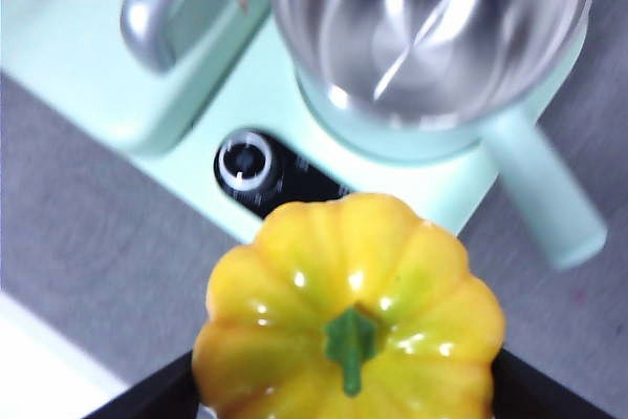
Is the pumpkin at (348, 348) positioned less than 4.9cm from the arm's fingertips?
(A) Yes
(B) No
(A)
